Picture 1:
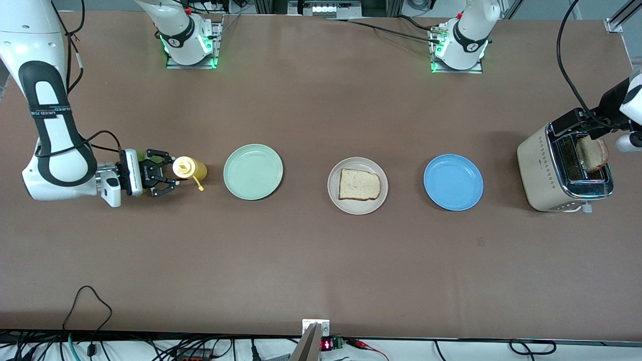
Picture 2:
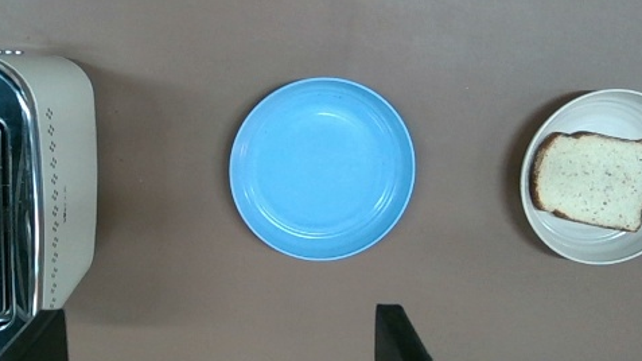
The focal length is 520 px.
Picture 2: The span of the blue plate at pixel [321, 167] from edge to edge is 8 inches.
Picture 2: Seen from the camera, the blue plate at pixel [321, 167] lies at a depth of 22 inches.
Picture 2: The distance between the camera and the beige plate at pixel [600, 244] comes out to 23 inches.
